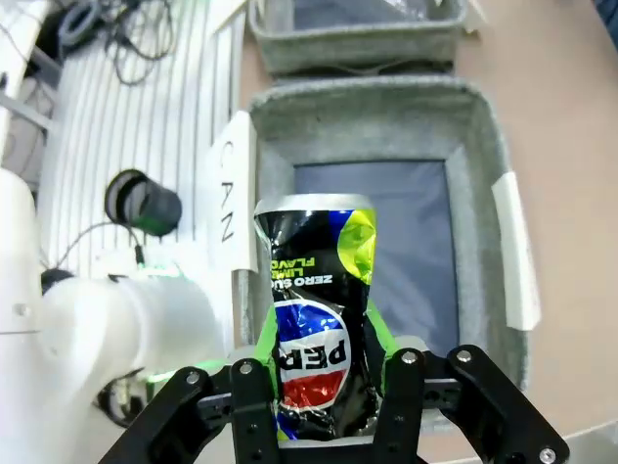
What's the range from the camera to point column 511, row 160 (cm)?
~35.5 cm.
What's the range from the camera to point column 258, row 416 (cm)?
~8.8 cm.
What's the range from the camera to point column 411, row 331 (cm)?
~33.2 cm.
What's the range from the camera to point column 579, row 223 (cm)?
~33.3 cm.
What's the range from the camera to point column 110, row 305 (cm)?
~29.0 cm.
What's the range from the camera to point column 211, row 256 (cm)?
~51.1 cm.
